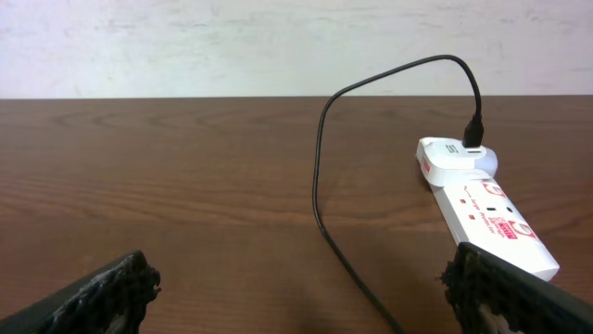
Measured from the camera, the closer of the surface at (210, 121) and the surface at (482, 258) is the surface at (482, 258).
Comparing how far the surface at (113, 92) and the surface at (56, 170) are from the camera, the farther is the surface at (113, 92).
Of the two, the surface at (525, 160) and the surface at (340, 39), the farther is the surface at (340, 39).
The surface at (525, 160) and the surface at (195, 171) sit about 0.442m from each other.
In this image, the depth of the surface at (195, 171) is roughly 0.410m.
